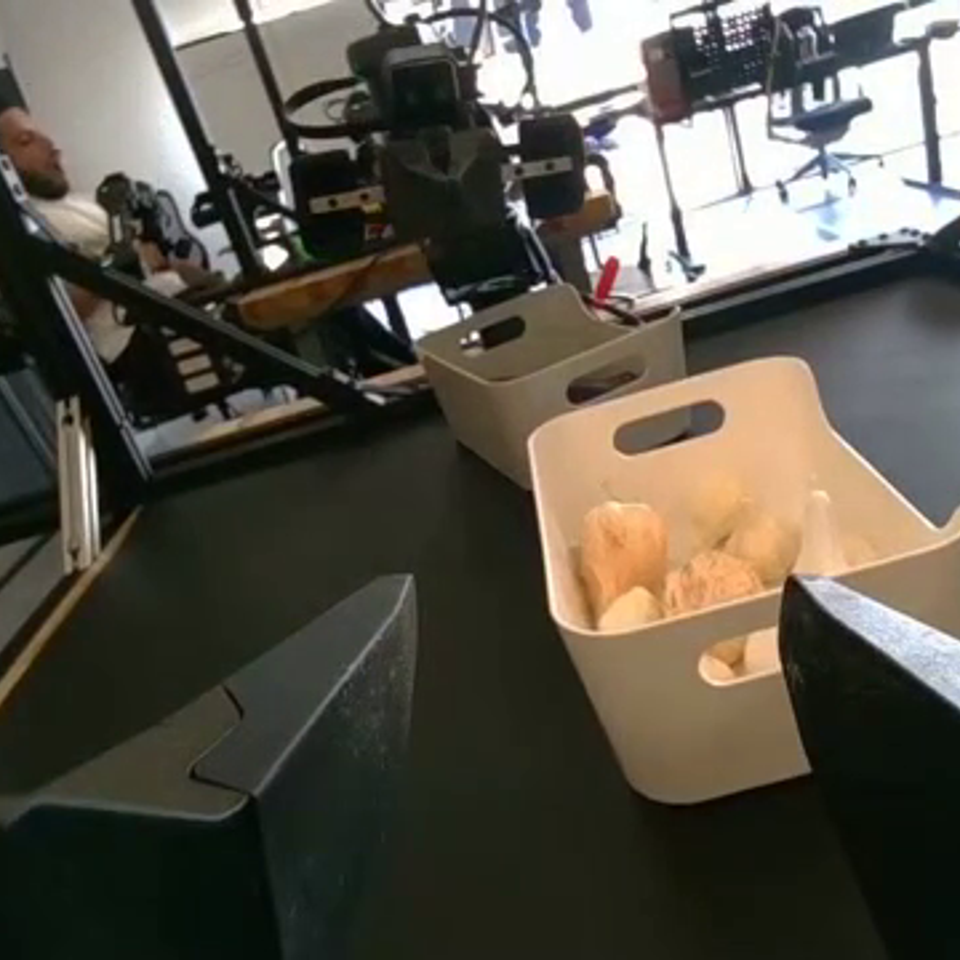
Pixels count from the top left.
Robot, how far forward along the gripper's pointing direction is the white basket at (697, 732) from your fingertips in meters? Roughly is fine.
Approximately 0.14 meters.
Lateral shift needed to align the end effector with the white basket at (697, 732) in meters? Roughly is fine.
I'd say 0.04 meters to the right.
